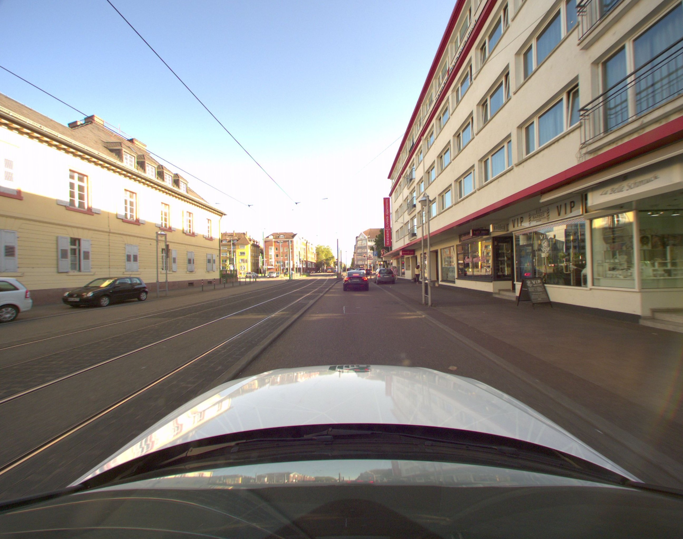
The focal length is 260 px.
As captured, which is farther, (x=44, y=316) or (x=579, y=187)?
(x=44, y=316)

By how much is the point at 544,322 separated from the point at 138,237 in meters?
25.3

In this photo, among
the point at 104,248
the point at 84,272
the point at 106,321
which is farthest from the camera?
the point at 104,248

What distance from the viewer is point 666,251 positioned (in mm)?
6283

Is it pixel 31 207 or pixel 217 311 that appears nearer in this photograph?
pixel 217 311

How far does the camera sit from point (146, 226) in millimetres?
20679

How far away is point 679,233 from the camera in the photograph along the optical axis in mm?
6846

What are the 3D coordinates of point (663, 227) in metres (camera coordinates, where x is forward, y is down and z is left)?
(6.92, -1.08, -8.59)

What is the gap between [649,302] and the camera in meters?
5.92

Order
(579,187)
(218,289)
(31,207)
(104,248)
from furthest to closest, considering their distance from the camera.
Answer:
(218,289)
(104,248)
(31,207)
(579,187)

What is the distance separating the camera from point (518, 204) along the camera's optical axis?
828cm

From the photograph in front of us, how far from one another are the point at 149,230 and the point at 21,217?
8.24 meters

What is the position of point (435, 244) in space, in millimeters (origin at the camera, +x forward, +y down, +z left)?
(19773, -1784, -6931)

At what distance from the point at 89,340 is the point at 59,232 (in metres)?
14.2

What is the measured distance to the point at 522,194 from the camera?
7.28 metres

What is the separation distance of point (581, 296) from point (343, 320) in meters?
6.90

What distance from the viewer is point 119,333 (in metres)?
6.28

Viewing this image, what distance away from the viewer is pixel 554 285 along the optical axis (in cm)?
831

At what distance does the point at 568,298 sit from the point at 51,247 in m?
23.9

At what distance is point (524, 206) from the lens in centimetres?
854

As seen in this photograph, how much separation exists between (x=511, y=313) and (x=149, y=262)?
981 inches

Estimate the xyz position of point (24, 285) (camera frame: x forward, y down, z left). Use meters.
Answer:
(9.67, 0.65, 12.18)

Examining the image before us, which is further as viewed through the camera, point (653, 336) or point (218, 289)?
point (218, 289)
